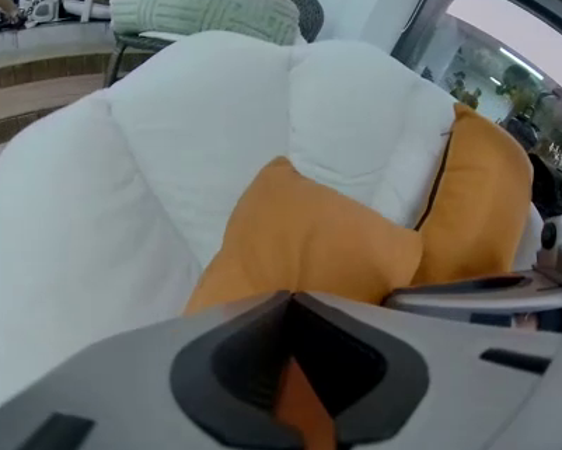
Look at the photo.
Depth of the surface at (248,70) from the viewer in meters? 0.234
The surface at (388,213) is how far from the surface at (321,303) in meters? 0.307
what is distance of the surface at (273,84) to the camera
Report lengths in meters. 0.256
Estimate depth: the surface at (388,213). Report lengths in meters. 0.348
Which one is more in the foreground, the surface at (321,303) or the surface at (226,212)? surface at (321,303)
